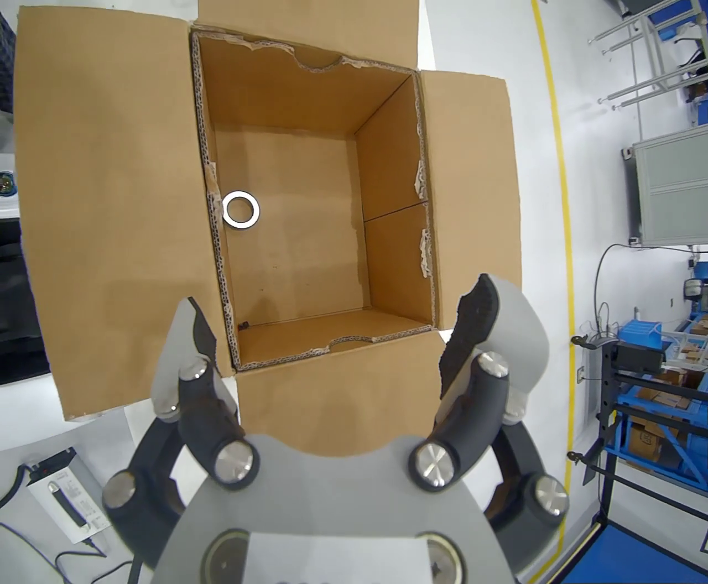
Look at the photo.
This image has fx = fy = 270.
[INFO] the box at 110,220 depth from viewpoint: 18.8 cm
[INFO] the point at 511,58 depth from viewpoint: 155.0 cm
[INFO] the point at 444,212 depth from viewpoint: 30.4 cm
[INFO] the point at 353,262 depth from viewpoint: 43.9 cm
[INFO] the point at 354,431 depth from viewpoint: 26.2 cm
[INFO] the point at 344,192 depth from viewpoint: 42.6 cm
